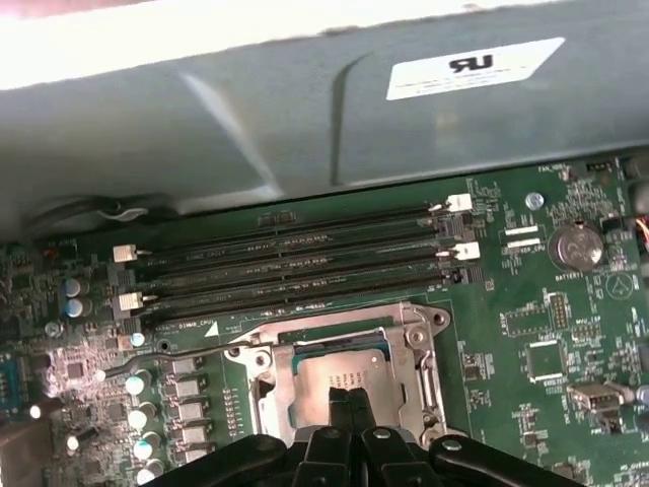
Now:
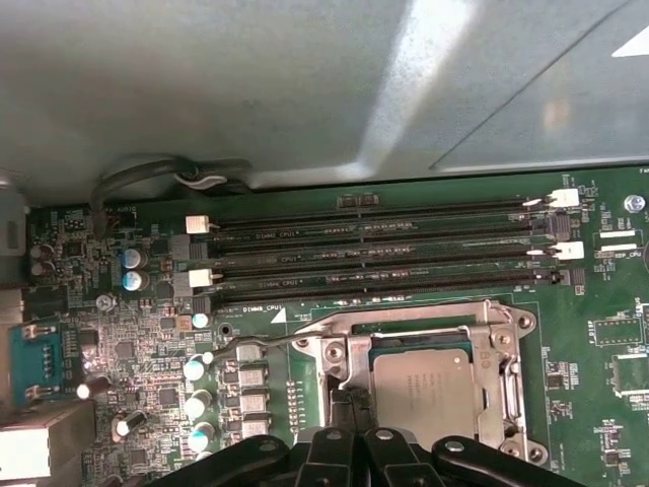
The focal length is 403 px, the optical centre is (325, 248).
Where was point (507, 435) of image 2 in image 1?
[427, 425]
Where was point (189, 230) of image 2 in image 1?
[116, 259]
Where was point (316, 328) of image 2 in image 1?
[245, 338]
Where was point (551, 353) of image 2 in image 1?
[467, 346]
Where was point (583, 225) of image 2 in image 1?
[488, 225]
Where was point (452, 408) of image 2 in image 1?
[373, 404]
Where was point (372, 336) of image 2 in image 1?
[295, 344]
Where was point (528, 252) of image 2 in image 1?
[437, 253]
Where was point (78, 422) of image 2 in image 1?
[35, 439]
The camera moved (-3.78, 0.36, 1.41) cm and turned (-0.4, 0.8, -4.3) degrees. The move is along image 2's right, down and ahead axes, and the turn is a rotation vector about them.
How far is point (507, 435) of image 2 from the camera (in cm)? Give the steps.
Same point in image 1: (427, 425)
Lens distortion: small
Corrected for the turn = (427, 425) rotated by (0.4, -0.8, 4.3) degrees = (407, 428)
Disparity in x = 407 - 507 = -100 px
Pixels from centre = 407 - 325 = 82 px
Depth = (focal length * move right - pixels from centre * move ahead) / disparity = (403 * (-3.78) - 82 * 1.41) / (-100) = (-1523.34 - 115.62) / (-100) = -1638.96 / (-100) = 16.4 cm
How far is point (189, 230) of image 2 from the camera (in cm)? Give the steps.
Same point in image 1: (116, 259)
Lens distortion: small
Corrected for the turn = (116, 259) rotated by (0.4, -0.8, 4.3) degrees = (109, 240)
Disparity in x = 109 - 189 = -80 px
Pixels from centre = 109 - 325 = -216 px
Depth = (focal length * move right - pixels from centre * move ahead) / disparity = (403 * (-3.78) - (-216) * 1.41) / (-80) = (-1523.34 - (-304.56)) / (-80) = -1218.78 / (-80) = 15.2 cm
